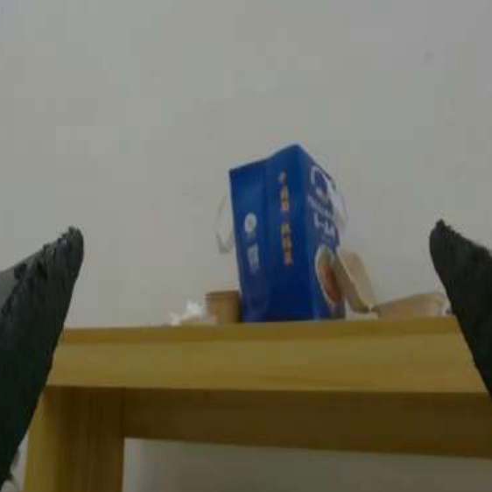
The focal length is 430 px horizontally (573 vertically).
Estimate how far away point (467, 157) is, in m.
1.230
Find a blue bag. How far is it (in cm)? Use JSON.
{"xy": [281, 193], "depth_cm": 98.3}
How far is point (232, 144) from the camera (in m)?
1.501
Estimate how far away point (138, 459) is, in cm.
142.1
